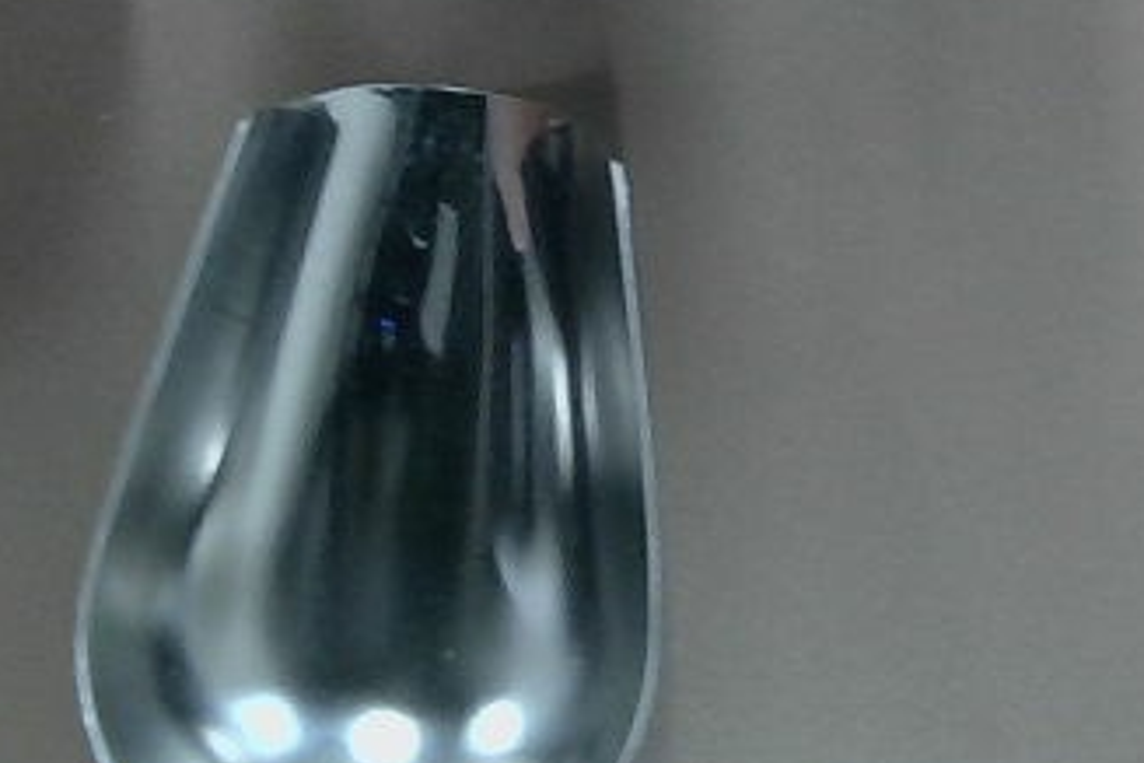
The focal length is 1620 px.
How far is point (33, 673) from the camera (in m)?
0.312
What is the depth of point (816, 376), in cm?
30.6
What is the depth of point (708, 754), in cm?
30.8
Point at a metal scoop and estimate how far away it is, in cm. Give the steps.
Position in the image: (365, 659)
Endpoints: (82, 619), (652, 619)
Apparent span = 652 − 82 = 570 px
Physical span ≈ 9.8 cm
Depth = focal length × physical span ÷ apparent span = 1620 × 9.8 ÷ 570 = 27.9 cm
